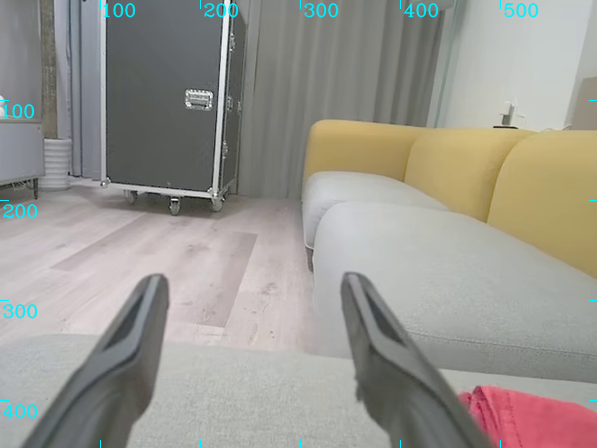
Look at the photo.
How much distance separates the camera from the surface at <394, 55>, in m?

3.58

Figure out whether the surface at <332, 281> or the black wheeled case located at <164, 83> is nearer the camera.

surface at <332, 281>

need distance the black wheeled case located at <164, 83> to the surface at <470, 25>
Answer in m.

1.98

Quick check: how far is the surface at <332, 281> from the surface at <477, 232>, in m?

0.52

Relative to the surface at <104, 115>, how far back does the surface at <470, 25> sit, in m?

0.51

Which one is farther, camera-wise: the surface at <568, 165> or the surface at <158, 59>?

surface at <158, 59>

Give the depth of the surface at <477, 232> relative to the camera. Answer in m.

1.29

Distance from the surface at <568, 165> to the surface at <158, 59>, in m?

2.06

